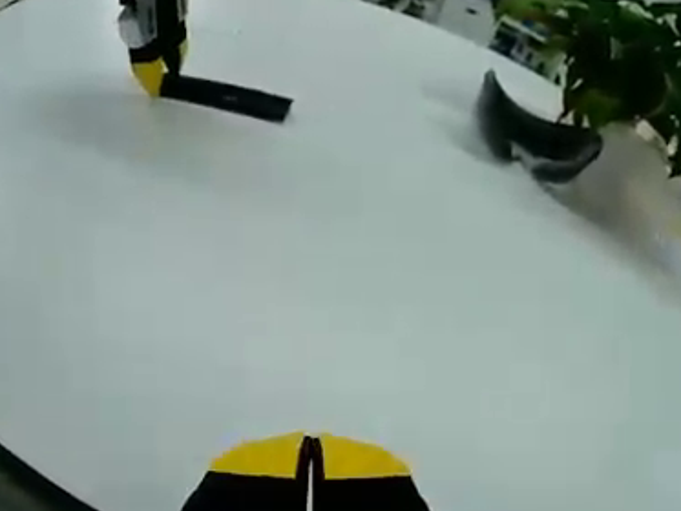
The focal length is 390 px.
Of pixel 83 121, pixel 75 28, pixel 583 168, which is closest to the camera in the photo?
pixel 83 121

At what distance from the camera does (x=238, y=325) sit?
20.6cm

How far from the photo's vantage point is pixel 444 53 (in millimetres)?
706

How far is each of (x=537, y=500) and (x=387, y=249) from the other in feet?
0.666

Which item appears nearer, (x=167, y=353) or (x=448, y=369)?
(x=167, y=353)

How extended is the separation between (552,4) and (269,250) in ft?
1.714

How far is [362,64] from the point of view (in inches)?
20.43

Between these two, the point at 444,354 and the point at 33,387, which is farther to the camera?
the point at 444,354

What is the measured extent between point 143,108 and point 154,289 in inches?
8.46

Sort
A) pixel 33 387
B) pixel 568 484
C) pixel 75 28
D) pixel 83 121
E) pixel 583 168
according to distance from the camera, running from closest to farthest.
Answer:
pixel 33 387
pixel 568 484
pixel 83 121
pixel 583 168
pixel 75 28

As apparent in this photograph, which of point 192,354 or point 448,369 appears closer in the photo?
point 192,354

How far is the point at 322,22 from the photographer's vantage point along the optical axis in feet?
2.105

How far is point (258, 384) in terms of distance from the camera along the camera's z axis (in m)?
0.187

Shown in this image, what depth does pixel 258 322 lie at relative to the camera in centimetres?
21.1

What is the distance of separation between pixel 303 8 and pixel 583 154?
24.76 inches

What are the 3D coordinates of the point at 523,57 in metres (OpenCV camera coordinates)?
(1.684, -1.756, 2.856)

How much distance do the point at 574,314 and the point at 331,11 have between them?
2.501 ft

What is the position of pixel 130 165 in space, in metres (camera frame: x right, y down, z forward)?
(-0.164, -0.071, 0.264)

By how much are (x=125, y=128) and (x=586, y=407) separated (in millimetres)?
446

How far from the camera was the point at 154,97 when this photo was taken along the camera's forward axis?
33.3 cm

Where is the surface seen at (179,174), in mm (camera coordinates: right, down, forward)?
(-122, -62, 272)

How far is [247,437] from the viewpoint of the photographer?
0.549 ft

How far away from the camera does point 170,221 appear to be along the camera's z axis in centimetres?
24.0
